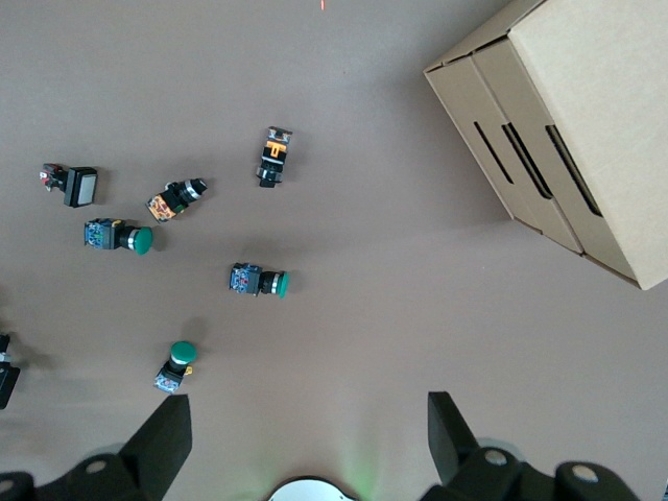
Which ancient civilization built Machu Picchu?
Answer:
The Inca
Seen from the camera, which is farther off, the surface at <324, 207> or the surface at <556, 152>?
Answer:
The surface at <324, 207> is deeper.
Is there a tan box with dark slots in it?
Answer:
Yes, there is.
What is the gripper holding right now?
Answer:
The gripper isn't holding anything; its dark jaws are open and empty.
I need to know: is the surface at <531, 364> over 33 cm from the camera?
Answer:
Yes
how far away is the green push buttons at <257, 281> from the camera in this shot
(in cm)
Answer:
Estimated at 56.3 cm.
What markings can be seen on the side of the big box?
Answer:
The side of the box has several long, narrow dark slots cut into it.
